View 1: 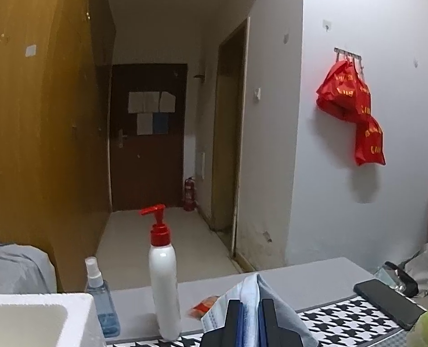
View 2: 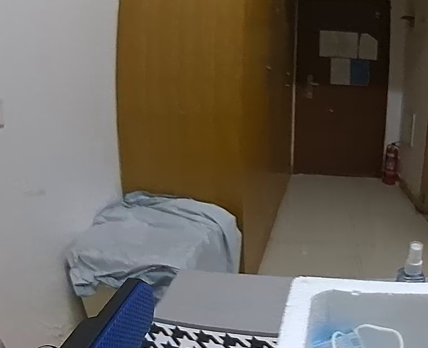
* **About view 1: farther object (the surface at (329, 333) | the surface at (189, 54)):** surface at (189, 54)
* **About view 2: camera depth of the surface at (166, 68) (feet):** 5
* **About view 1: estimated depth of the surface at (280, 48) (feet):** 5
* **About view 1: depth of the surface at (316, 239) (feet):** 5
